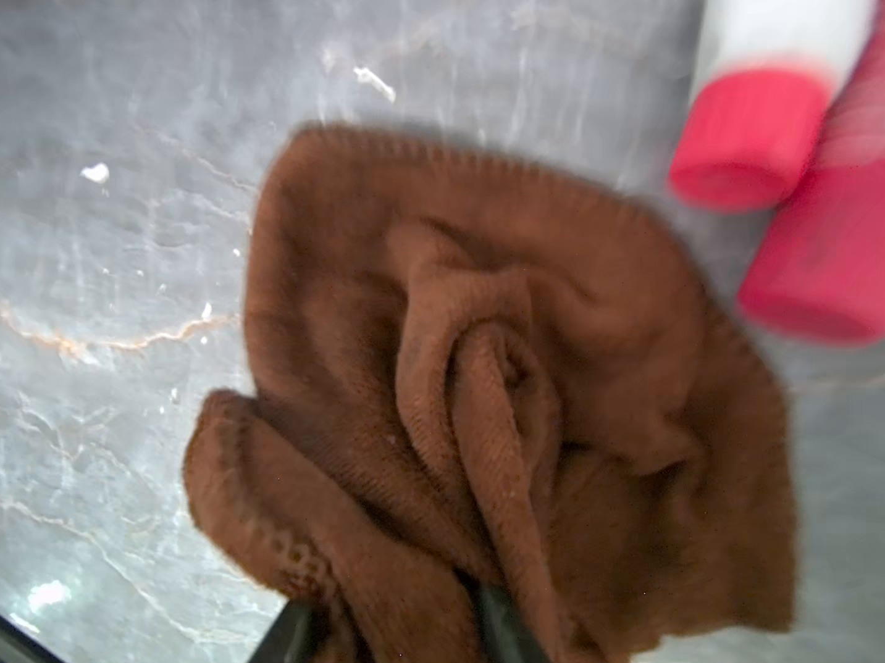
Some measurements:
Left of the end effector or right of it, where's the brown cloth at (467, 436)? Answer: right
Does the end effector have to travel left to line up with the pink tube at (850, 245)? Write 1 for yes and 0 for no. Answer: 0
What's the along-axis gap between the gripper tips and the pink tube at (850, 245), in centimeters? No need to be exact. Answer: 3 centimeters
